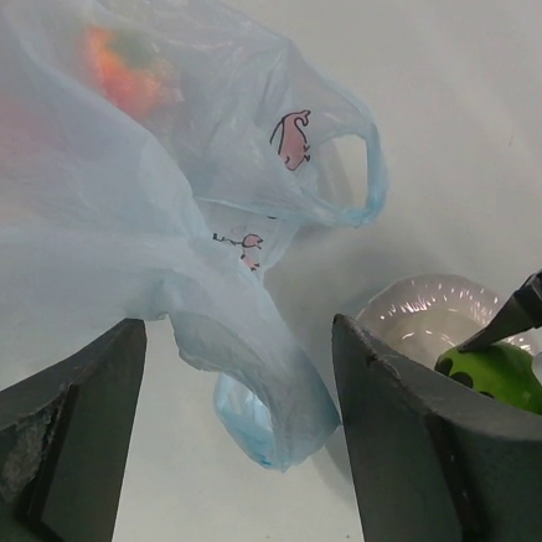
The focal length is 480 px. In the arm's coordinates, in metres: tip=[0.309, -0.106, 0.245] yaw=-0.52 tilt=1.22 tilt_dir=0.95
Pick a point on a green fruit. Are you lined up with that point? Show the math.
Green fruit: at (499, 371)
Where the gripper would land if it went straight down: (163, 382)
Error right in the picture: about 0.218 m
Error up in the picture: about 0.003 m
Picture right, in the arm's axes = (cos(yaw), sin(yaw)) = (cos(-0.52), sin(-0.52)) = (0.868, -0.497)
Picture up, in the arm's axes = (-sin(yaw), cos(yaw)) = (0.497, 0.868)
Move = error right * picture right + error up * picture up = 0.218 * (0.868, -0.497) + 0.003 * (0.497, 0.868) = (0.191, -0.106) m
Goal = tip + move = (0.309, -0.106) + (0.191, -0.106) = (0.500, -0.212) m
Length of the move = sqrt(0.191^2 + (-0.106)^2) = 0.218 m
Lined up (within 0.02 m)? 0.218 >= 0.02, so no
